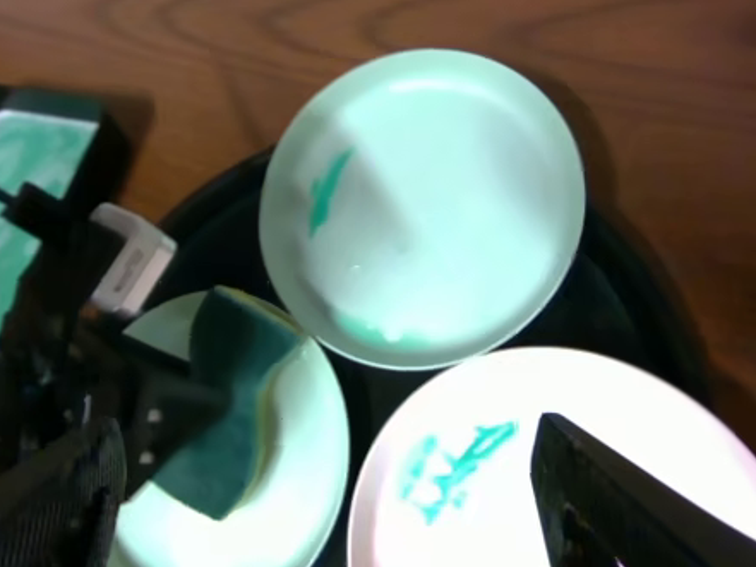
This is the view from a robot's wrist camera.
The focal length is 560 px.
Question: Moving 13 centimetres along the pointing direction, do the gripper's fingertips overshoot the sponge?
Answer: No

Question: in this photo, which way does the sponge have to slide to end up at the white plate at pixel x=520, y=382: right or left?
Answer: Right

